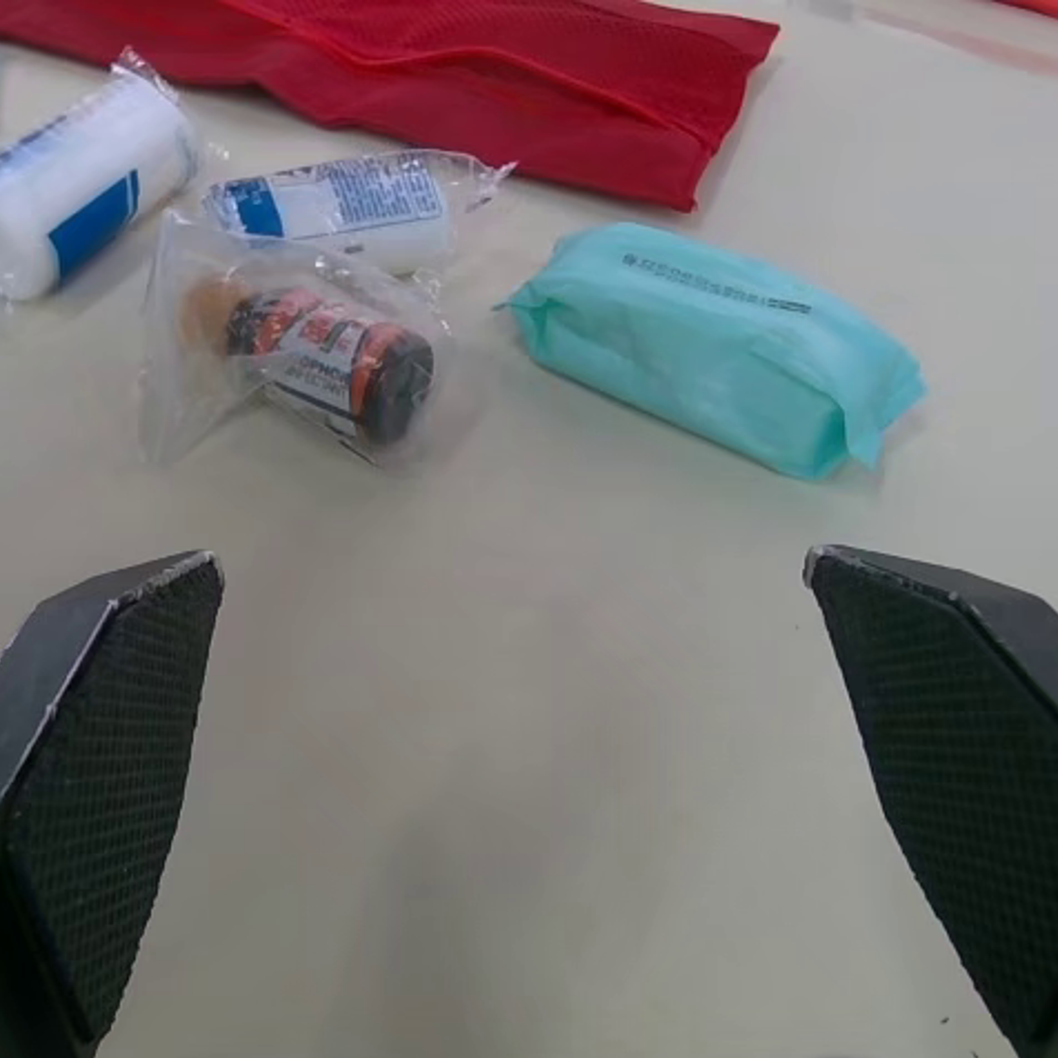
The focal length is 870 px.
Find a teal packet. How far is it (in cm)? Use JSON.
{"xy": [661, 321], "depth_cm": 21.7}
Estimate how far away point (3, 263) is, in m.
0.233
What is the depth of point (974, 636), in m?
0.071
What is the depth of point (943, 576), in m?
0.082
